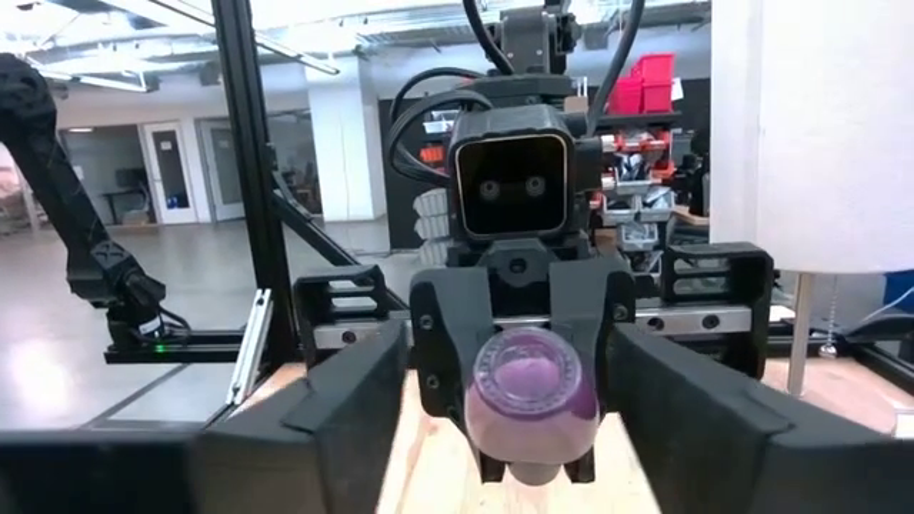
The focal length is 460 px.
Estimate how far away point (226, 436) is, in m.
0.040
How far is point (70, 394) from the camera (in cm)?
240.0
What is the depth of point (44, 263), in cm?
444.5
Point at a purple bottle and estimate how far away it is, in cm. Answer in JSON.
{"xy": [531, 413], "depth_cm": 9.6}
